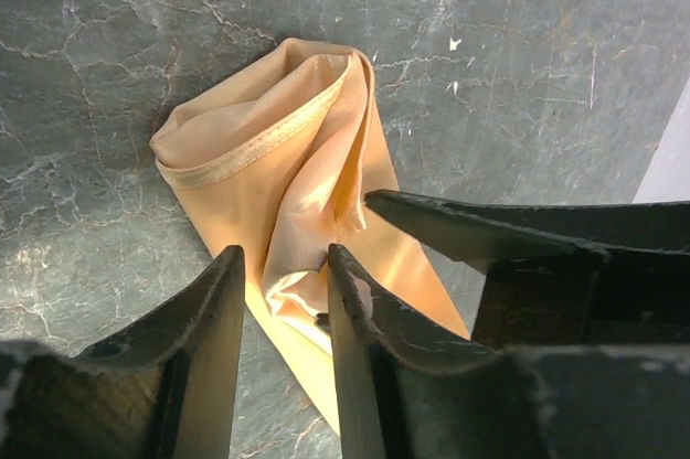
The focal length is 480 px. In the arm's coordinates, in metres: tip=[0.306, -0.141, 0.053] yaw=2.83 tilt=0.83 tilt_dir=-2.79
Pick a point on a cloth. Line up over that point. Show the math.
Cloth: pixel (271, 150)
Where the gripper would land: (232, 224)
Offset right in the image ≈ 0.014 m
Offset up in the image ≈ 0.025 m
Image right, in the arm's axes = (cos(yaw), sin(yaw)) = (cos(2.83), sin(2.83)) = (-0.952, 0.307)
Image up, in the arm's axes = (-sin(yaw), cos(yaw)) = (-0.307, -0.952)
Move = offset right × image right + offset up × image up = 0.014 × (-0.952, 0.307) + 0.025 × (-0.307, -0.952) = (-0.021, -0.020) m
Target = tip + move = (0.306, -0.141) + (-0.021, -0.020) = (0.285, -0.161) m
Length of the move = √((-0.021)² + (-0.020)²) = 0.029 m
Lined up already (within 0.02 m)? 0.029 ≥ 0.02, so no
